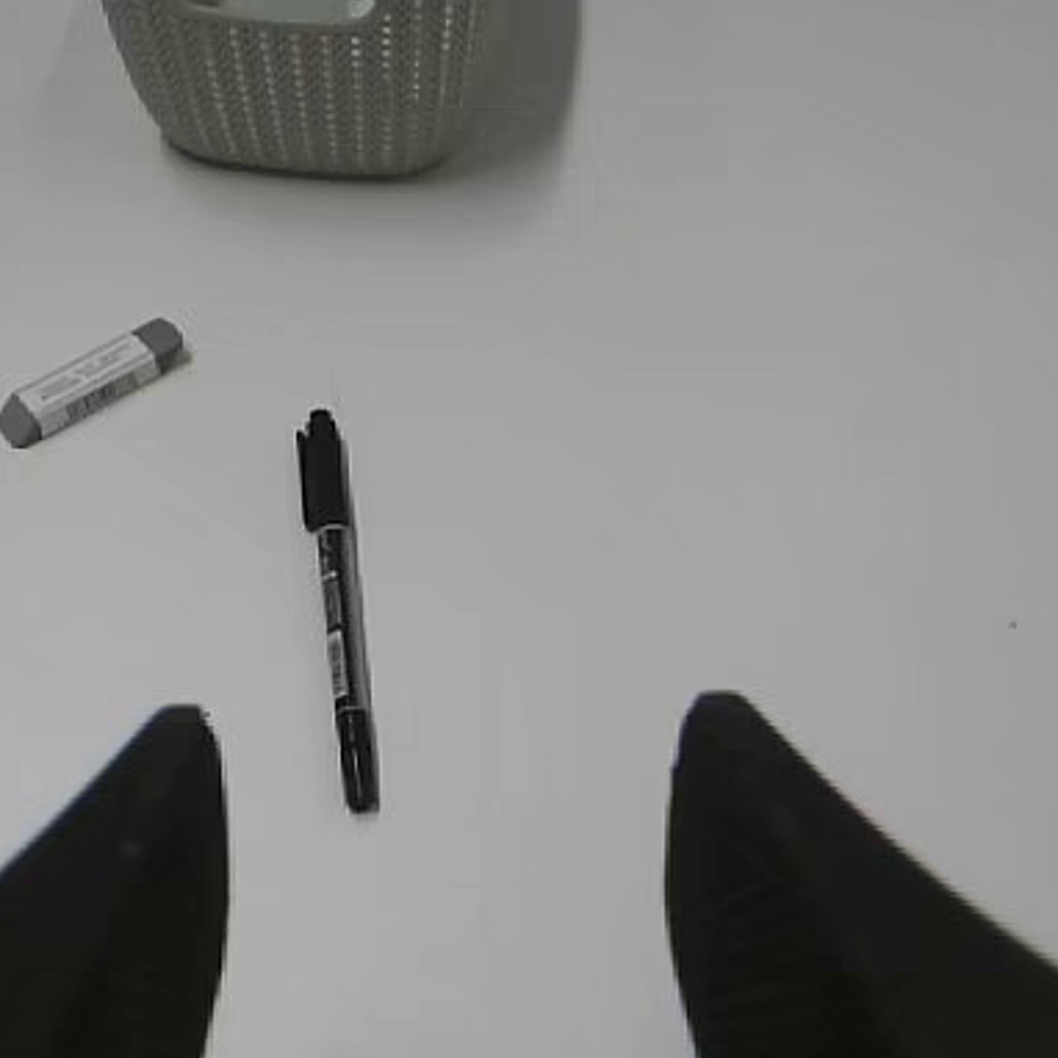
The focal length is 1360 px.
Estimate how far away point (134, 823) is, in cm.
9.5
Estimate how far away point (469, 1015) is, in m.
0.33
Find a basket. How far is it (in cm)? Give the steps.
Position in the image: (303, 76)
Endpoints: (117, 44), (502, 44)
Apparent size = 502 - 117 = 385 px
Real size ≈ 13.8 cm
Distance = focal length × real size / apparent size = 1360 × 13.8 / 385 = 48.7 cm
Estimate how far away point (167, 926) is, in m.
0.10
